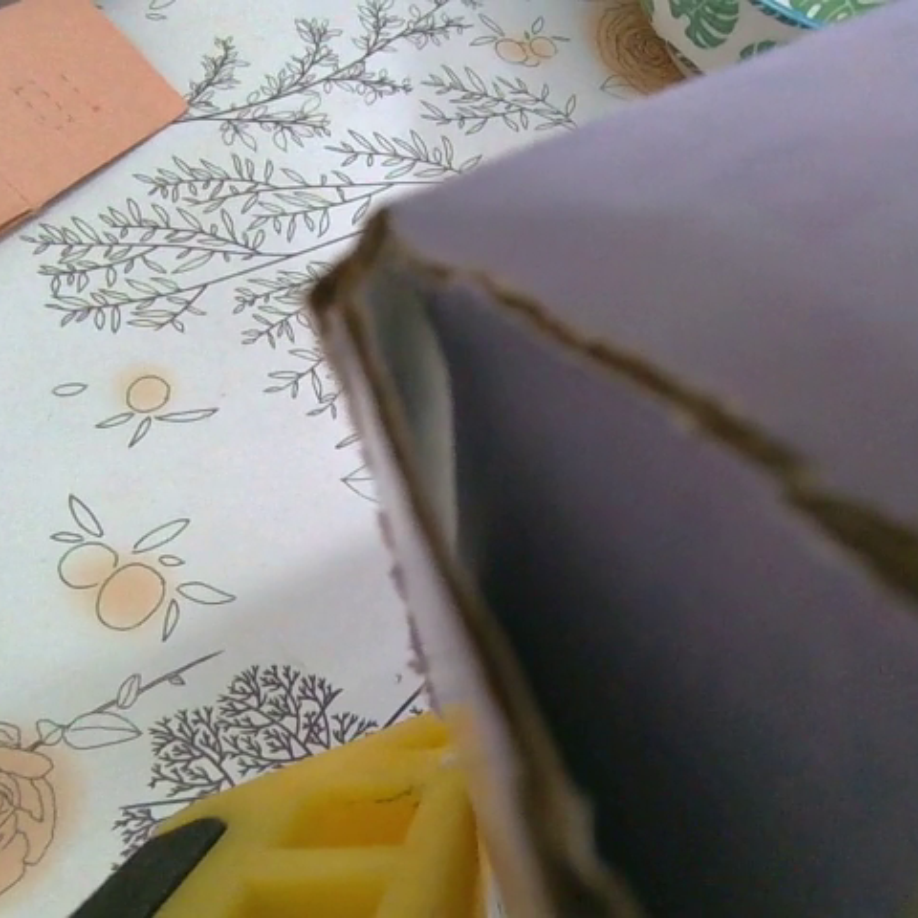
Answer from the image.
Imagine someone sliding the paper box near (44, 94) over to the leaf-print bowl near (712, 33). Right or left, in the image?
right
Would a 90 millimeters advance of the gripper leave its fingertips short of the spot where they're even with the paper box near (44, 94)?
yes
